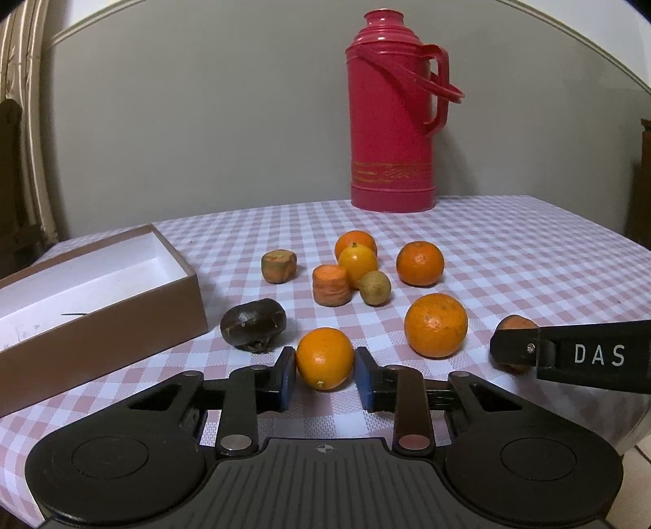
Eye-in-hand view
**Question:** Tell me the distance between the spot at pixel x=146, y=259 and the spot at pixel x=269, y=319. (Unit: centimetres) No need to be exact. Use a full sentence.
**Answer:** The 3D distance between the spot at pixel x=146, y=259 and the spot at pixel x=269, y=319 comes to 25 centimetres.

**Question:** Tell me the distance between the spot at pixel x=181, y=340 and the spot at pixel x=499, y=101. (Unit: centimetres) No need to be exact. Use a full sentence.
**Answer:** The 3D distance between the spot at pixel x=181, y=340 and the spot at pixel x=499, y=101 comes to 75 centimetres.

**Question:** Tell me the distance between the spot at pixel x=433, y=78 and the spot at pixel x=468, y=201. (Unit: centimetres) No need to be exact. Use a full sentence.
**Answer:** The 3D distance between the spot at pixel x=433, y=78 and the spot at pixel x=468, y=201 comes to 25 centimetres.

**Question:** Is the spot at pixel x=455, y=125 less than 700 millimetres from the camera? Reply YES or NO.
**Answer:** YES.

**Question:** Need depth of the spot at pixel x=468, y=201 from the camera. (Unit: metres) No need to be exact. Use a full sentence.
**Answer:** From where the picture was taken, the spot at pixel x=468, y=201 is about 0.55 metres away.

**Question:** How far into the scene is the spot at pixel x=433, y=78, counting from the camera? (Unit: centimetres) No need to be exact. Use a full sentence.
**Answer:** From where the picture was taken, the spot at pixel x=433, y=78 is about 43 centimetres away.

